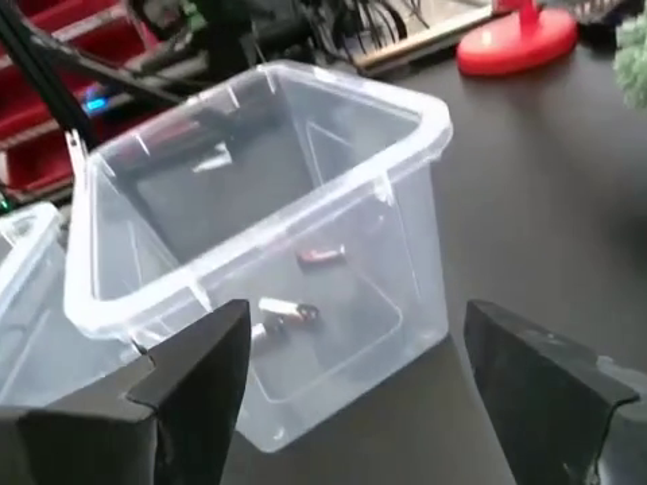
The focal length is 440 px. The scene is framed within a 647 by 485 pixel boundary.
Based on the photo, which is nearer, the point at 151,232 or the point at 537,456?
the point at 537,456

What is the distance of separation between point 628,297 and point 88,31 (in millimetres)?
2782

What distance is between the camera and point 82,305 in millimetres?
174

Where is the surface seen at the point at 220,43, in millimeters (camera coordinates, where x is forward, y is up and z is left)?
(1032, 474, 247)

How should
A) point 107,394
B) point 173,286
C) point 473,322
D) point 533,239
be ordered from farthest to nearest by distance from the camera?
point 533,239 → point 173,286 → point 473,322 → point 107,394

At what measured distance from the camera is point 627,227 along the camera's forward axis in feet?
1.007

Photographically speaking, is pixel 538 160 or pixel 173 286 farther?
pixel 538 160

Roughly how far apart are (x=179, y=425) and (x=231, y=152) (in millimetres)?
345

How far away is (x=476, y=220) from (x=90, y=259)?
287mm

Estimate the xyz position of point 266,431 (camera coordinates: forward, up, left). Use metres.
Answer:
(0.248, -0.109, 0.033)

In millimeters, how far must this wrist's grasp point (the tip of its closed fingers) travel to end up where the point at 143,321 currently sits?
97

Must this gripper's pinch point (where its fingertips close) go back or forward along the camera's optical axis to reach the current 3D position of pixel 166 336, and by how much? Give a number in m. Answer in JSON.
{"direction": "forward", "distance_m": 0.066}

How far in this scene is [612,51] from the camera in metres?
0.513

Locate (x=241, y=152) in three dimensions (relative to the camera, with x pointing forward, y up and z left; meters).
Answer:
(0.391, 0.080, 0.074)

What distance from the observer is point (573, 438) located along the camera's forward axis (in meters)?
0.068

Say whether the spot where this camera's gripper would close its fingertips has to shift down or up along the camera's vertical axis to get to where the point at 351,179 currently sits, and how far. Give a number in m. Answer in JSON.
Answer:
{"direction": "up", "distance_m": 0.046}

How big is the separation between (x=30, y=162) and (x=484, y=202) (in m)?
3.071

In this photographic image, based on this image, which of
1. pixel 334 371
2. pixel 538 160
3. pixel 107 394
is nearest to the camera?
pixel 107 394

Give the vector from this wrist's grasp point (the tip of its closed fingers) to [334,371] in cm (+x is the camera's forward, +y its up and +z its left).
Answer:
(13.8, -5.4, 0.2)

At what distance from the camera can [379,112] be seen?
0.803 ft

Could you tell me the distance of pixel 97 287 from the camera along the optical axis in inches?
7.45

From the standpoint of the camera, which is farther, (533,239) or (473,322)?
(533,239)

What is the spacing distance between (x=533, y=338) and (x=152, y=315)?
0.136 metres

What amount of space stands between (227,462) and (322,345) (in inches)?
4.22

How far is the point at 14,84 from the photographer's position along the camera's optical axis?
2.410 m

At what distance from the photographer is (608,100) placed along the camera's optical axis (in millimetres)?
437

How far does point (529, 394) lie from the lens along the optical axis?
0.079 meters
